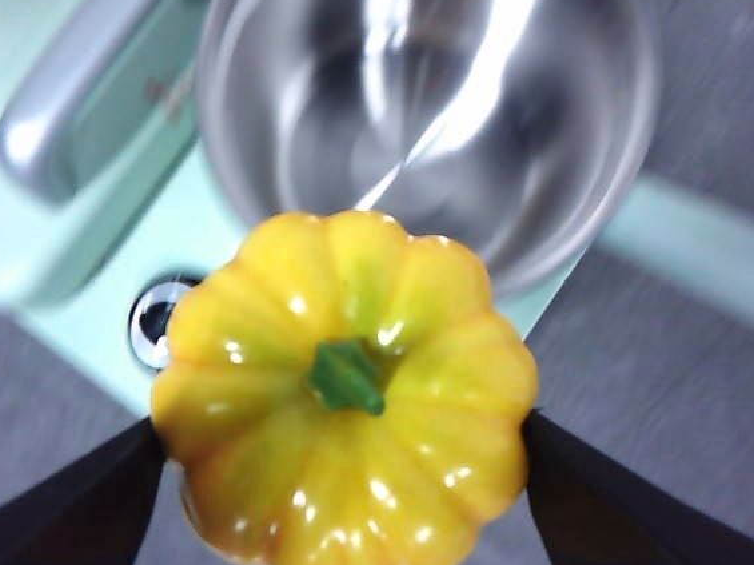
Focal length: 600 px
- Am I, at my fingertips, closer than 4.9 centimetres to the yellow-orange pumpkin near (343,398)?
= Yes.
